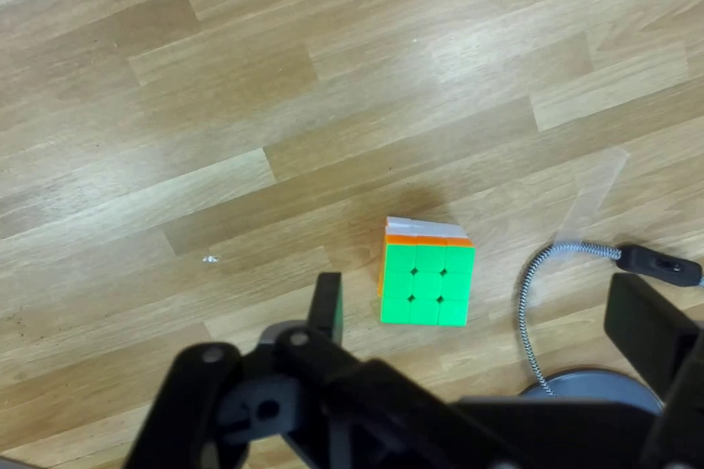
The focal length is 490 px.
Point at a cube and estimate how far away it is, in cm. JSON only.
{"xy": [428, 248], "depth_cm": 29.4}
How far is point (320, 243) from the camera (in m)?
0.35
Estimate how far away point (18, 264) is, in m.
0.34
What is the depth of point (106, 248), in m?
0.34
